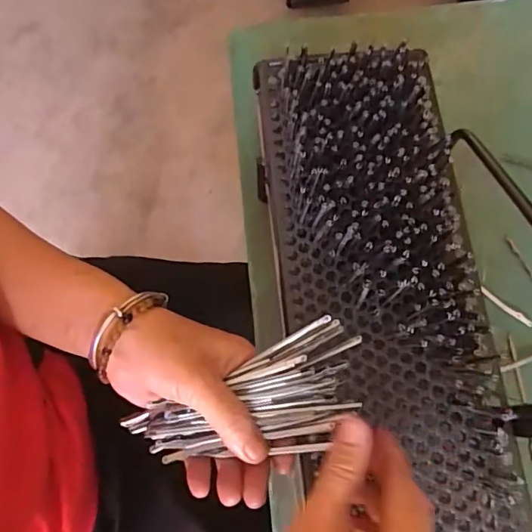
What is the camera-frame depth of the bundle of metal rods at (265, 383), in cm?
30.5
